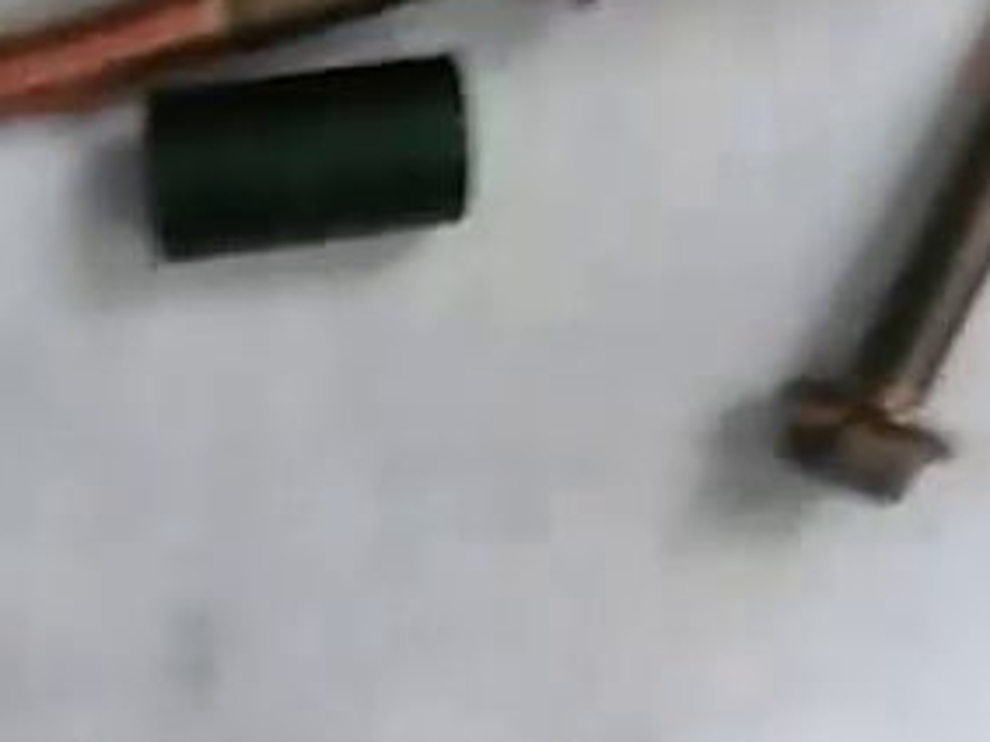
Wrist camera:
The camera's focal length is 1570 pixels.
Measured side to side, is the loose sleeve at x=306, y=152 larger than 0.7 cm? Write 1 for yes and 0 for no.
1
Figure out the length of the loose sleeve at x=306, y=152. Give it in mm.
Approx. 36 mm
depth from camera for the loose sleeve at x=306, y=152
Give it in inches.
Approx. 6.8 in
